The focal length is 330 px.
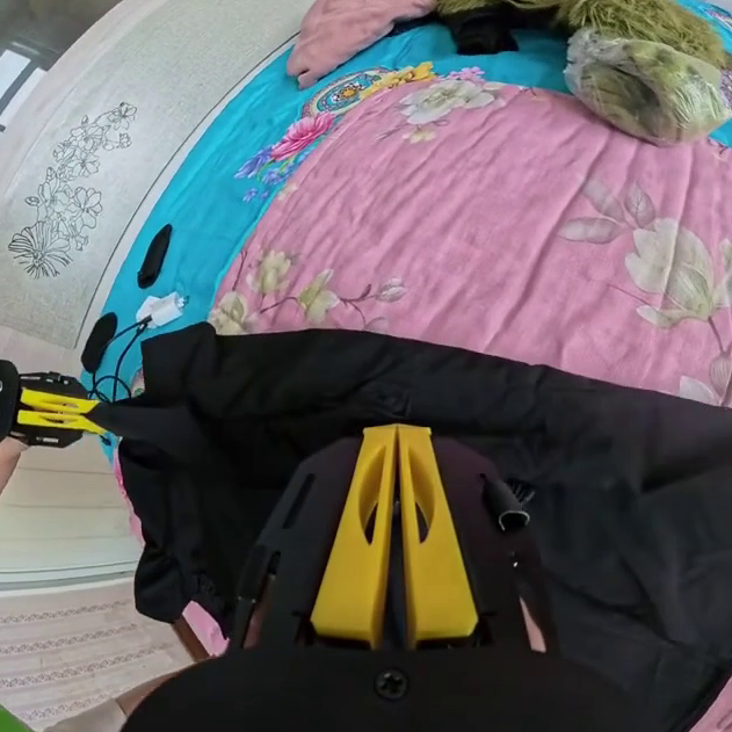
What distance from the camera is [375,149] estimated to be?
1.347 feet

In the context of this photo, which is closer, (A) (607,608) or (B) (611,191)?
(A) (607,608)

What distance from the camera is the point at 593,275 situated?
23.3 centimetres

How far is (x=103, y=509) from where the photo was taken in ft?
3.663

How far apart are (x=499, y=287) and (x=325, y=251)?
8.29 inches

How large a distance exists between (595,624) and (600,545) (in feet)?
0.220

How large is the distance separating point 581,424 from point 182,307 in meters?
0.630

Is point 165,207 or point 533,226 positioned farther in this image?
point 165,207

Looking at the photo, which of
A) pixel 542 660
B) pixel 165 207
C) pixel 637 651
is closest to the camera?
pixel 542 660

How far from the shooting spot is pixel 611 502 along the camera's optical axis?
0.595 ft

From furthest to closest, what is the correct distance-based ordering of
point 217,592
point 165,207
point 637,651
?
point 165,207
point 217,592
point 637,651

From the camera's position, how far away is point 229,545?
0.966 ft

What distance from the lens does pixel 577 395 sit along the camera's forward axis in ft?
0.675

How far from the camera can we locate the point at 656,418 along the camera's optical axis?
0.177 metres

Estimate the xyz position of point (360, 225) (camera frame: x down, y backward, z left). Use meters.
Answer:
(-0.165, -0.372, 0.008)

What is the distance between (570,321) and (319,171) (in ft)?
1.348

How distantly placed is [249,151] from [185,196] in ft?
0.703

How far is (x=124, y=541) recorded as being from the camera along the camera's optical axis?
48.74 inches

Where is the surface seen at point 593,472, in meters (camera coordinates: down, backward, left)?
(0.070, -0.189, -0.163)

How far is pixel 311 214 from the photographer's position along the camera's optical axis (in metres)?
0.424

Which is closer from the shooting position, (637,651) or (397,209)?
(637,651)

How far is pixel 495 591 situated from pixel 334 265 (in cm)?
36.1

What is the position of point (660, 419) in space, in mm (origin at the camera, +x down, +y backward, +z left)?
(28, -175, -214)
